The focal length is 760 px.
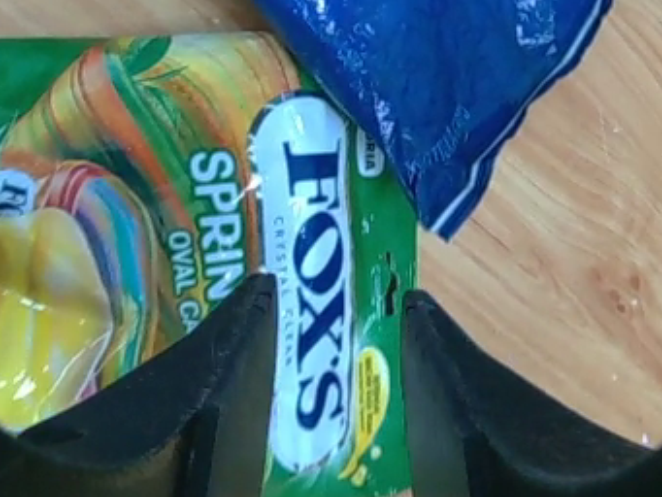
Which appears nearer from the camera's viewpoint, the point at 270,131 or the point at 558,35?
the point at 270,131

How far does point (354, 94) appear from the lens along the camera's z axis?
0.185 meters

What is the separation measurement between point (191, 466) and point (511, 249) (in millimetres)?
197

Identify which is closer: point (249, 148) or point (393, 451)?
point (249, 148)

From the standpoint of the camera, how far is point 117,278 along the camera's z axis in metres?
0.168

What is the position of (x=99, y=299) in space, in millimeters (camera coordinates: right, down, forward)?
(-50, 11, 165)

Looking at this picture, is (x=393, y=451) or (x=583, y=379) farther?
(x=583, y=379)

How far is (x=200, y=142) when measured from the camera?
18.0 centimetres

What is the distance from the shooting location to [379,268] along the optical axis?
8.54 inches

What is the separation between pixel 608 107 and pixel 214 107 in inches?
6.08

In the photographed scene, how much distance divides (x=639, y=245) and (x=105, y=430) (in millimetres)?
240

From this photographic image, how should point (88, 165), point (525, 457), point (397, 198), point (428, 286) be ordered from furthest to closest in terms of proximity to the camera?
1. point (428, 286)
2. point (397, 198)
3. point (88, 165)
4. point (525, 457)

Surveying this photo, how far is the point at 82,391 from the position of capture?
0.164 meters

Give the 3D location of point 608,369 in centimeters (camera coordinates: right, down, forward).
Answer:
(9.9, 4.3, 27.1)

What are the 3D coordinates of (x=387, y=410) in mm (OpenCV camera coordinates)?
(17, 48, 227)

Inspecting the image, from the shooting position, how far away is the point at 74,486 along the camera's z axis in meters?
0.045

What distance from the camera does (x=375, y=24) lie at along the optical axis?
18.4 centimetres

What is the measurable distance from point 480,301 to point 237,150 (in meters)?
0.105

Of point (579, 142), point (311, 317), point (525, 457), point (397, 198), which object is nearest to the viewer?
point (525, 457)

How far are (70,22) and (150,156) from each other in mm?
48

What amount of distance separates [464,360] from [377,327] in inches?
4.57

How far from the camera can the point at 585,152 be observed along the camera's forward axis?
0.867 feet

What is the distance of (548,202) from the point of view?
25.8cm
